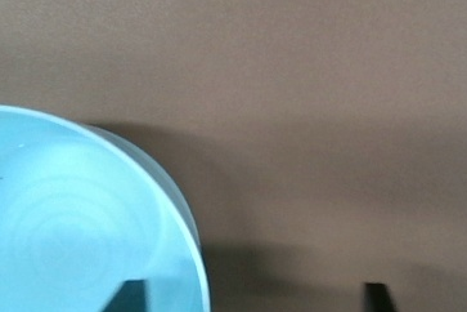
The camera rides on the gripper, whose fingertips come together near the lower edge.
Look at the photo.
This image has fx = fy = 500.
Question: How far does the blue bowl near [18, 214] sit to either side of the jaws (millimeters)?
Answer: left: 89mm

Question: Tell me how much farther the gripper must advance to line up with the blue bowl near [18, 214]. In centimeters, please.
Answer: 2.1cm

